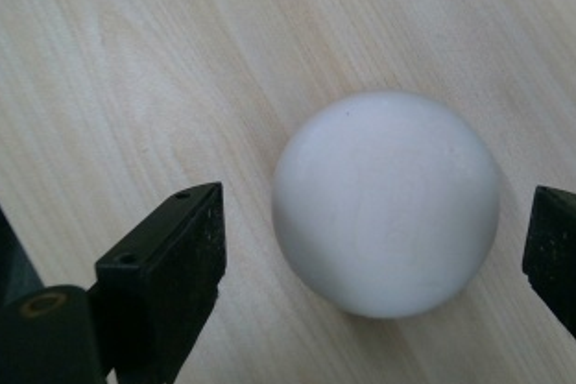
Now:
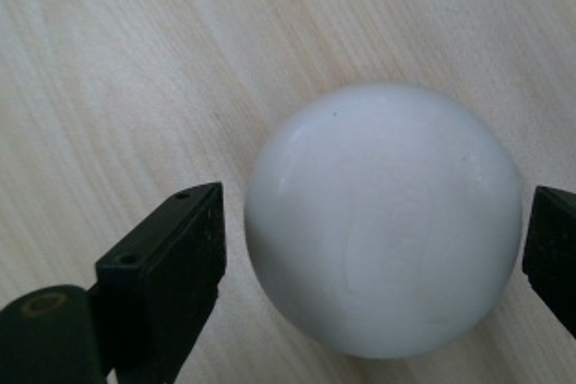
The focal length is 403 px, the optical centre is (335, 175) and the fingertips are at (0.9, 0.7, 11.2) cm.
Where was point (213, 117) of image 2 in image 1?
[240, 123]
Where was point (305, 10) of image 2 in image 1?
[320, 35]
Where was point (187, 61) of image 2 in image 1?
[220, 77]
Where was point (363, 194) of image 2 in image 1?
[370, 178]
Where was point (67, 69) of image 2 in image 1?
[118, 83]
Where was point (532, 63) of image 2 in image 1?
[509, 80]
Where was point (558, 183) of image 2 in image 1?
[534, 181]
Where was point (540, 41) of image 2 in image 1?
[515, 61]
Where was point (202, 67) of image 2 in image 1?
[232, 81]
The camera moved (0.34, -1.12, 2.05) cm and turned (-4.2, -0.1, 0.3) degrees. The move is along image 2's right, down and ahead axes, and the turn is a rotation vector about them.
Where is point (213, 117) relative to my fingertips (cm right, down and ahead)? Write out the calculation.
In image 1: (240, 123)
Lens distortion: small
With the camera's turn undone = (240, 123) rotated by (4.2, 0.1, -0.3) degrees = (239, 93)
Parallax in x = 239 - 213 = 26 px
Pixels from centre = 239 - 335 = -96 px
Depth = (focal length * move right - pixels from centre * move ahead) / parallax = (403 * 0.34 - (-96) * 2.05) / 26 = (137.02 - (-196.8)) / 26 = 333.82 / 26 = 12.8 cm
Right of the camera = (x - centre x) * depth / focal length = (213 - 335) * 12.8 / 403 = -3.9 cm
Down from the camera = (y - centre y) * depth / focal length = (117 - 175) * 12.8 / 403 = -1.8 cm
From the fingertips = (right, down, depth) - fingertips = (-3.9, -1.8, 12.8) - (0.9, 0.7, 11.2) = (-4.8, -2.5, 1.6) cm
Would closing now pinch that exact spot? no
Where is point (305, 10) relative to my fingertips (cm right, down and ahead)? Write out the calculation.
In image 1: (320, 35)
Lens distortion: small
With the camera's turn undone = (320, 35) rotated by (4.2, 0.1, -0.3) degrees = (319, 1)
Parallax in x = 319 - 305 = 14 px
Pixels from centre = 319 - 335 = -16 px
Depth = (focal length * move right - pixels from centre * move ahead) / parallax = (403 * 0.34 - (-16) * 2.05) / 14 = (137.02 - (-32.8)) / 14 = 169.82 / 14 = 12.1 cm
Right of the camera = (x - centre x) * depth / focal length = (305 - 335) * 12.1 / 403 = -0.9 cm
Down from the camera = (y - centre y) * depth / focal length = (10 - 175) * 12.1 / 403 = -5.0 cm
From the fingertips = (right, down, depth) - fingertips = (-0.9, -5.0, 12.1) - (0.9, 0.7, 11.2) = (-1.8, -5.7, 0.9) cm
Would closing now pinch that exact spot? no
